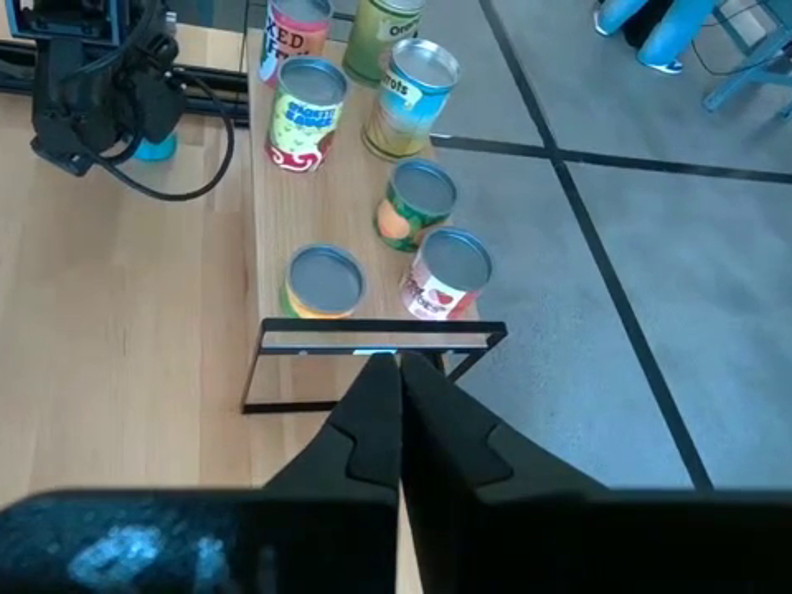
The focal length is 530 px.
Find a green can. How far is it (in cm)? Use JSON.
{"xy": [416, 207], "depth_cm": 45.2}
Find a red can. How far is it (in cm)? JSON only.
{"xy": [291, 32], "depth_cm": 52.1}
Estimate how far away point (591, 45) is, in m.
2.98
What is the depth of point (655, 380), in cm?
180.9
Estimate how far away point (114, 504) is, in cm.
3.4
